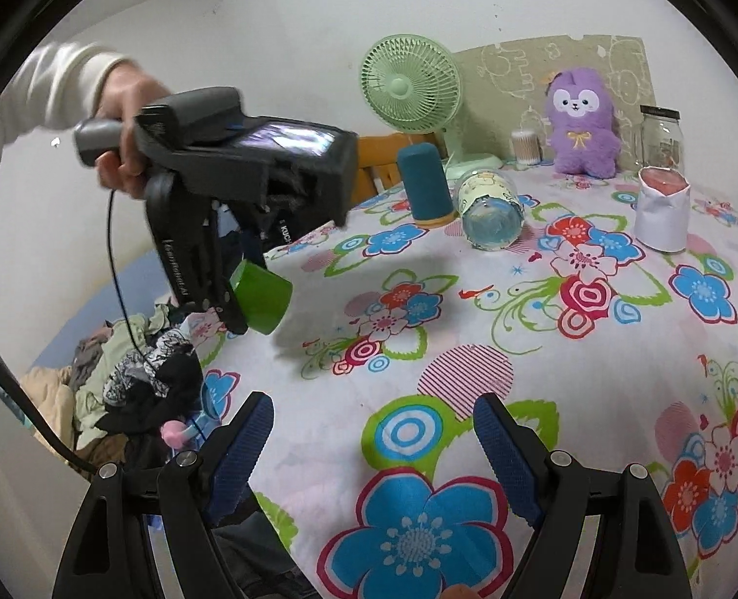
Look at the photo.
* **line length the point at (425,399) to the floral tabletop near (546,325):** 10 centimeters.
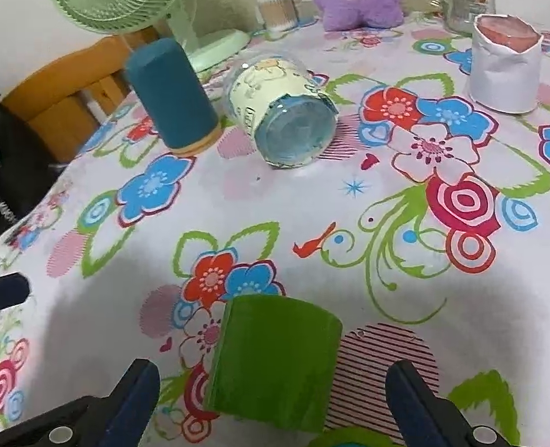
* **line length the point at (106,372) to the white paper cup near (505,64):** 36 centimeters.
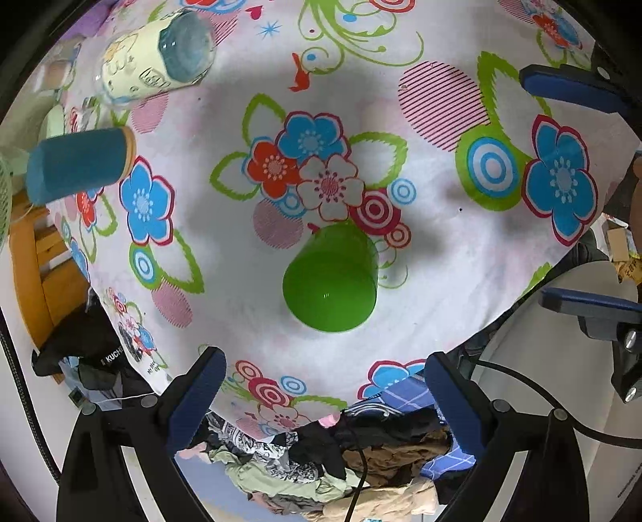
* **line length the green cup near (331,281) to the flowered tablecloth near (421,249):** 7 centimeters.
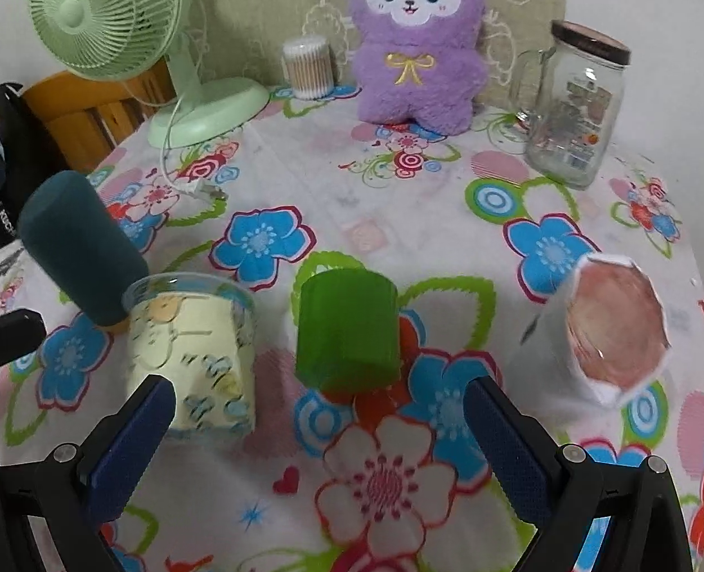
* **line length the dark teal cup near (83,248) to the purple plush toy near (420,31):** 31 centimeters.
